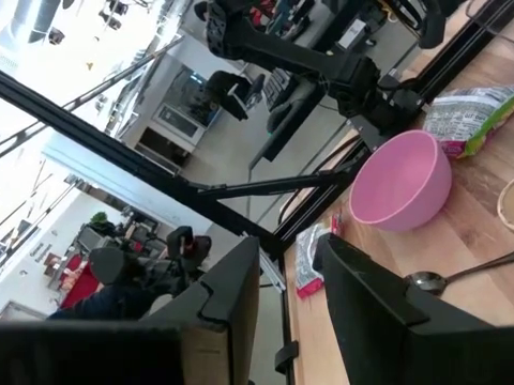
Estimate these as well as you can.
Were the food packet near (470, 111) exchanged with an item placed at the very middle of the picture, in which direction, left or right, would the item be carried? Right.
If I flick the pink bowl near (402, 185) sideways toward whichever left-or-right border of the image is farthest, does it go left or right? Left.
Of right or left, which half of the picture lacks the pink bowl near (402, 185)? Left.
